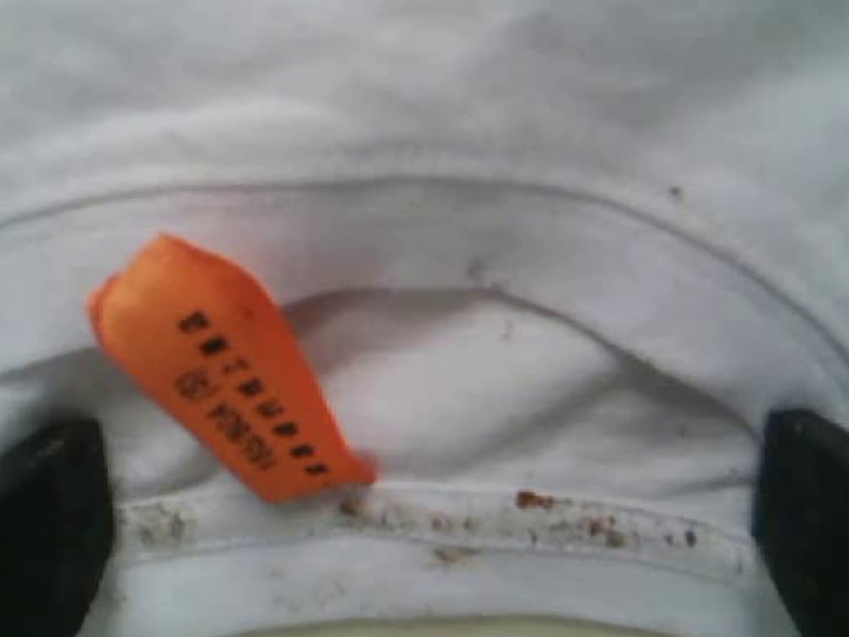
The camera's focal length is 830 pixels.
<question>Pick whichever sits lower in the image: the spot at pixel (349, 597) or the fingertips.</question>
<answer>The spot at pixel (349, 597).</answer>
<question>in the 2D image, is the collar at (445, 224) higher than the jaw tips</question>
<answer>Yes.</answer>
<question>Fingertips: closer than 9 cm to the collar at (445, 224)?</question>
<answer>Yes.</answer>
